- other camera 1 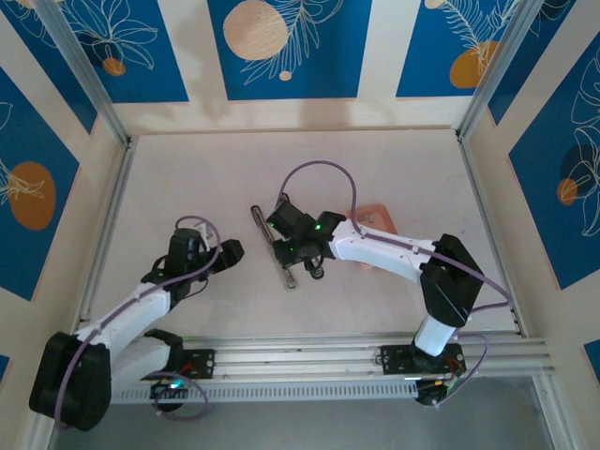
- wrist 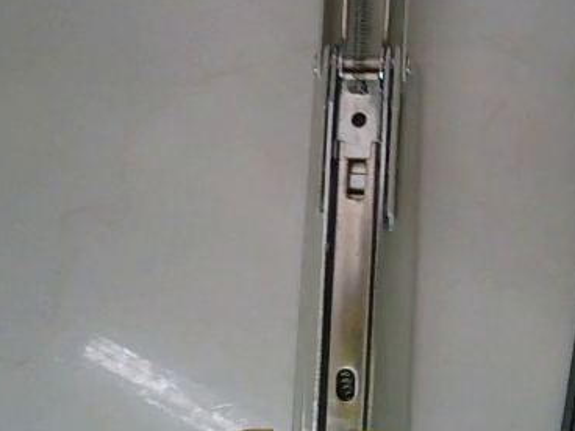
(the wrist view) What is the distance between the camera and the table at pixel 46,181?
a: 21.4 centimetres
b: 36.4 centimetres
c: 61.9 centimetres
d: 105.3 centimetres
a: 21.4 centimetres
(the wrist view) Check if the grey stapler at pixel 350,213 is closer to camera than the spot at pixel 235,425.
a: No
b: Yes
b: Yes
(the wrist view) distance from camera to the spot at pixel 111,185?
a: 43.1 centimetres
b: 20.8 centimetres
b: 20.8 centimetres
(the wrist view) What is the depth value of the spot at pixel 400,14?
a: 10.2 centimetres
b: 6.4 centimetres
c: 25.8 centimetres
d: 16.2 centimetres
d: 16.2 centimetres
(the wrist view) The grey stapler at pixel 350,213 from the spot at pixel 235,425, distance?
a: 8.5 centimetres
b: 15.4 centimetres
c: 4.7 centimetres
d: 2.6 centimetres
a: 8.5 centimetres
